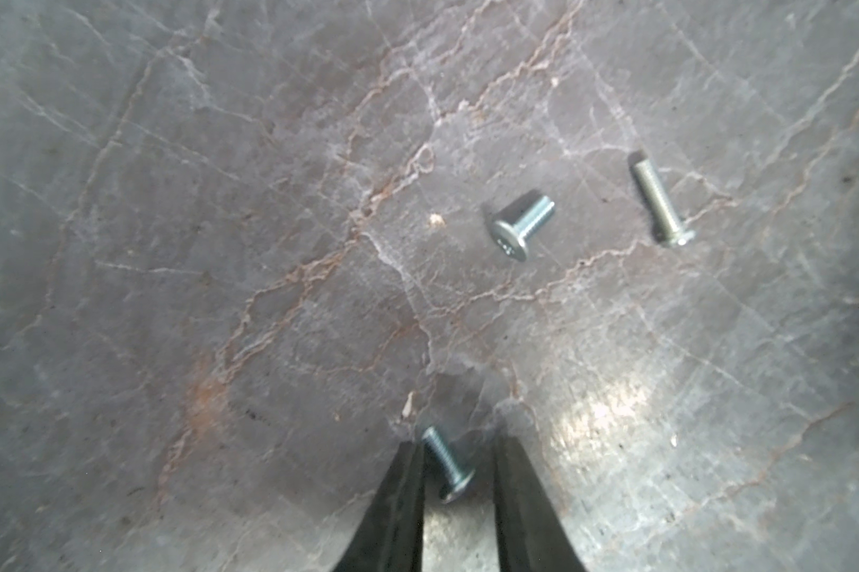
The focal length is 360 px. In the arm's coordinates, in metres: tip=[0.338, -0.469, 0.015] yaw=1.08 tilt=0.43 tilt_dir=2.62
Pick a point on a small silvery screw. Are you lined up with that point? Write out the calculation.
Small silvery screw: pixel (676, 237)
Spot straight below the gripper: (453, 459)
Offset right in the picture ~ 0.056 m
Offset up in the picture ~ 0.056 m
Picture right, in the arm's axes = (cos(yaw), sin(yaw)) = (cos(1.08), sin(1.08)) = (0.471, 0.882)
Picture up, in the arm's axes = (-sin(yaw), cos(yaw)) = (-0.882, 0.471)
Move = offset right * picture right + offset up * picture up = 0.056 * (0.471, 0.882) + 0.056 * (-0.882, 0.471) = (-0.023, 0.076) m
Target = tip + move = (0.338, -0.469) + (-0.023, 0.076) = (0.315, -0.393) m
Distance to move = sqrt((-0.023)**2 + 0.076**2) = 0.079 m
Lined up (within 0.02 m)? 0.079 >= 0.02, so no
